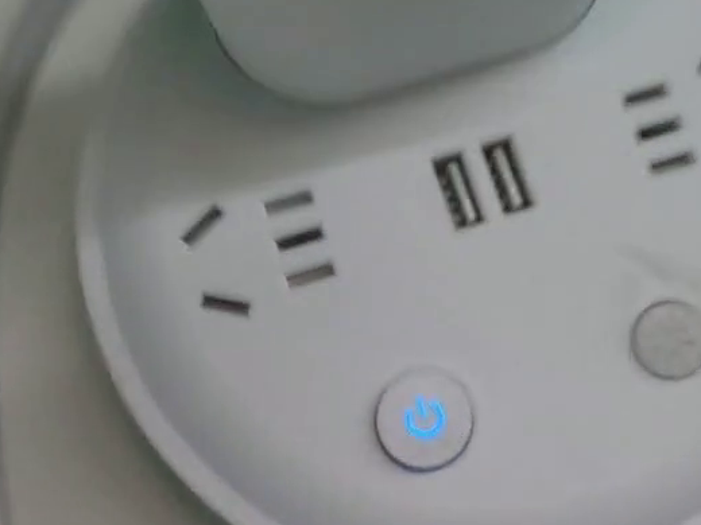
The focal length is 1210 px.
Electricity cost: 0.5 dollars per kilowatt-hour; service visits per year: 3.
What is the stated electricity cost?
0.5 dollars per kilowatt-hour.

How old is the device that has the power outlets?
The photo cannot show its age.

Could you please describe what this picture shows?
The picture shows a close view of a white, rounded device with power sockets, two USB ports, a power button with a lit blue symbol, and a second round button at the right.

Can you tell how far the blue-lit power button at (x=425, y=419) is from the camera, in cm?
20.0

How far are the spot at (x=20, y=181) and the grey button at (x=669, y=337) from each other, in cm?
13.0

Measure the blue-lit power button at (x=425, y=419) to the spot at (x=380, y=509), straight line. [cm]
1.6

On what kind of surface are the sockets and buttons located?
A smooth, white, rounded panel.

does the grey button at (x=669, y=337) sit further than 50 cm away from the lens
nope

